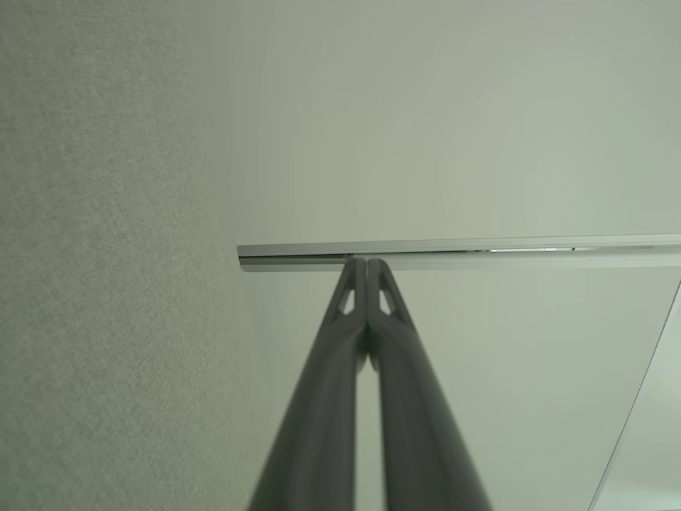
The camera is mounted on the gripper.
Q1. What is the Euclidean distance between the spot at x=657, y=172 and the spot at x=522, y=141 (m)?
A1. 0.284

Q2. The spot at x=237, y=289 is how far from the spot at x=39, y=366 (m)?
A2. 0.245

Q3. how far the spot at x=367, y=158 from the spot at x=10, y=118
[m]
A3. 0.541

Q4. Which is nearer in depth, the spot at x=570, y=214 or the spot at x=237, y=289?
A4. spot at x=237, y=289

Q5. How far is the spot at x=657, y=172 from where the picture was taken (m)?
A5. 0.598

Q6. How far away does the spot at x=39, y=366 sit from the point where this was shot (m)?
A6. 0.174

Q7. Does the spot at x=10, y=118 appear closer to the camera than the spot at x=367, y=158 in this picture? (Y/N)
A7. Y

